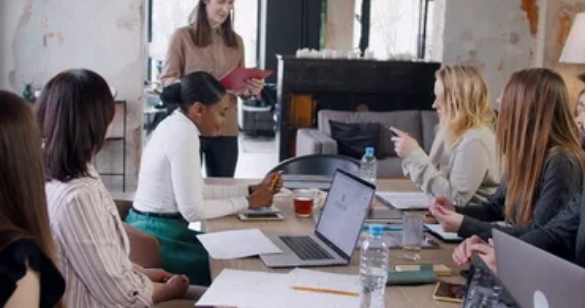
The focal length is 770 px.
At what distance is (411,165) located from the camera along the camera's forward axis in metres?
3.49

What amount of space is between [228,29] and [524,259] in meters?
3.26

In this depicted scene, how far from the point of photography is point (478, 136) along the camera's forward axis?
3.44m

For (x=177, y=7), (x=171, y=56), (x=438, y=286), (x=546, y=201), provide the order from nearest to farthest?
(x=438, y=286)
(x=546, y=201)
(x=171, y=56)
(x=177, y=7)

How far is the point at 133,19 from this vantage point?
20.4 feet

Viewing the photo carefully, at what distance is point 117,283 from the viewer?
2.10m

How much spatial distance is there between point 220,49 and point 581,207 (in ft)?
8.68

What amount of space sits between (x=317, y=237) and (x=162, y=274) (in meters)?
0.54

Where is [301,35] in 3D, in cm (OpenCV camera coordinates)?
(14, -190, 1242)

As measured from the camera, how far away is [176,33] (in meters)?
4.59

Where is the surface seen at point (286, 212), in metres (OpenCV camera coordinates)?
(-0.02, 0.23, 3.08)

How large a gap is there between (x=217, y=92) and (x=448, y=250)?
42.6 inches

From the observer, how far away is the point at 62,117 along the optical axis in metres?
2.12

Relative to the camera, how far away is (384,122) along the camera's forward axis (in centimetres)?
698

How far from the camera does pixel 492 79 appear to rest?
692 cm

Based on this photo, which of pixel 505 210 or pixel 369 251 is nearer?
pixel 369 251

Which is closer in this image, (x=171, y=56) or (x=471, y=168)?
(x=471, y=168)

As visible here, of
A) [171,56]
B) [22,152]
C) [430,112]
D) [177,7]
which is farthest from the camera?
[177,7]

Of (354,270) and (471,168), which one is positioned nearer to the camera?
(354,270)

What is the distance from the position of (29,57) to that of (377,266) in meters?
4.76

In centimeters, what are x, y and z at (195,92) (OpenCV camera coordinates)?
(-38, -24, 299)

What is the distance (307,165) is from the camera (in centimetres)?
404

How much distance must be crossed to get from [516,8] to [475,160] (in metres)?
3.91
